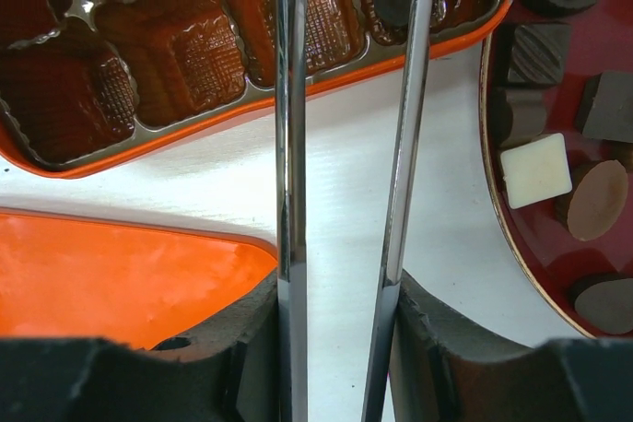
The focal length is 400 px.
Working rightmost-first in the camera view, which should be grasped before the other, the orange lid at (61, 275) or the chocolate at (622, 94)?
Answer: the chocolate
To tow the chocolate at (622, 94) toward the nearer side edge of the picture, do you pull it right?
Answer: yes
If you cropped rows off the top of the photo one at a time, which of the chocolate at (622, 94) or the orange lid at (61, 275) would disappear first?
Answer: the chocolate
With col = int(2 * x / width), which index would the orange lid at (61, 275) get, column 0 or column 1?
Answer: column 0
